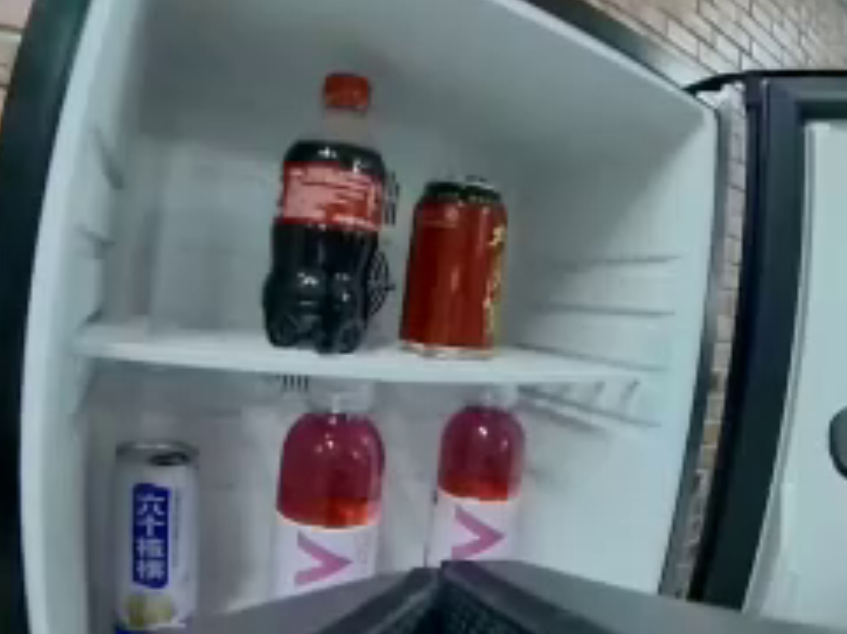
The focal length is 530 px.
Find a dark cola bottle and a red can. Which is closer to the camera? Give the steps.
Dark cola bottle: at (327, 232), depth ≈ 28.3 cm
Red can: at (453, 267), depth ≈ 33.5 cm
Comparison: 28.3 < 33.5
Answer: dark cola bottle
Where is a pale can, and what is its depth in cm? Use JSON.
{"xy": [159, 541], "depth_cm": 25.7}
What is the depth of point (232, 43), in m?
0.307
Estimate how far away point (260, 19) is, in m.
0.279
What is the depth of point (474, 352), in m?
0.341
